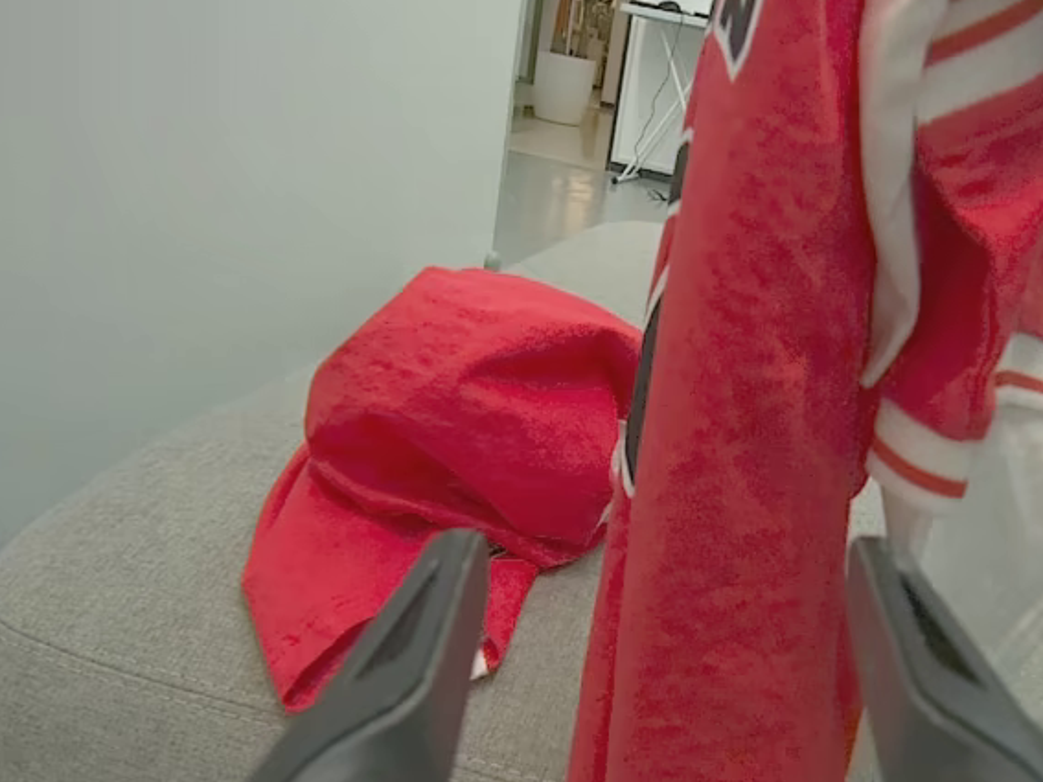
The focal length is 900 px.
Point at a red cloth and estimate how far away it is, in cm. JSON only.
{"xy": [469, 392], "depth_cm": 33.0}
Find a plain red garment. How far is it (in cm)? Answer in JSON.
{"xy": [863, 236], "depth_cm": 14.5}
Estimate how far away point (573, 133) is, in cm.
417.5
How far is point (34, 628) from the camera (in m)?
0.334
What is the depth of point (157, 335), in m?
0.755
